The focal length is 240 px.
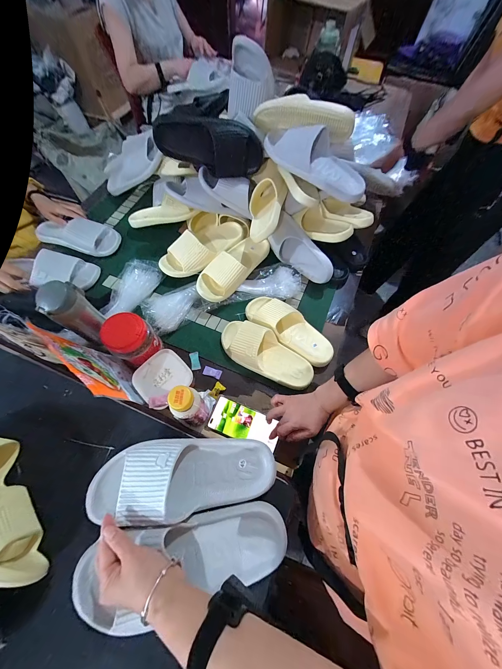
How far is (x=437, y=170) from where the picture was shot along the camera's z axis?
2.710ft

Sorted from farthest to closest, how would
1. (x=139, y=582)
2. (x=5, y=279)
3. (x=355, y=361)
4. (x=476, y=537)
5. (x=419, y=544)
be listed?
(x=5, y=279)
(x=355, y=361)
(x=139, y=582)
(x=419, y=544)
(x=476, y=537)

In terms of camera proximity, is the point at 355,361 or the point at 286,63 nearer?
the point at 355,361

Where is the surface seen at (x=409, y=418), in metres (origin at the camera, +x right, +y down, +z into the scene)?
(0.155, 0.082, 0.230)

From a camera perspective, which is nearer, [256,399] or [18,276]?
[256,399]

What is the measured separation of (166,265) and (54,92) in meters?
2.207

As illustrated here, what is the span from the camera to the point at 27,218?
2.528 ft

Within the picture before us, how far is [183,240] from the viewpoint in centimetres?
66.6

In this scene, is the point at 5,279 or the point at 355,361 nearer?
the point at 355,361

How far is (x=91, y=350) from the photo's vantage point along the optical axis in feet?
1.623

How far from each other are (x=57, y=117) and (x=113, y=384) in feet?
7.929

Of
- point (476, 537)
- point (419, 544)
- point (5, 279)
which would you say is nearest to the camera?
point (476, 537)

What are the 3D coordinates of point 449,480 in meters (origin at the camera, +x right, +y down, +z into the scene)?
(0.149, 0.109, 0.177)

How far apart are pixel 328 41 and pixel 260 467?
5.019ft

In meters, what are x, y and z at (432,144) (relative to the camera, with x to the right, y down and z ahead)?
(0.511, -0.533, 0.662)

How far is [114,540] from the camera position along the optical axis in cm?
29.7

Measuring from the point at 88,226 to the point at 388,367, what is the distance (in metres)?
0.861

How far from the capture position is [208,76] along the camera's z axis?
3.433ft

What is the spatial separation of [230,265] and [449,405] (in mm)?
530

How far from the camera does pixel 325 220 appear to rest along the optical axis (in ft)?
2.198

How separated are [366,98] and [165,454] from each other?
61.50 inches

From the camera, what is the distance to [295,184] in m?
0.582

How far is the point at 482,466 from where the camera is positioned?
0.538 feet
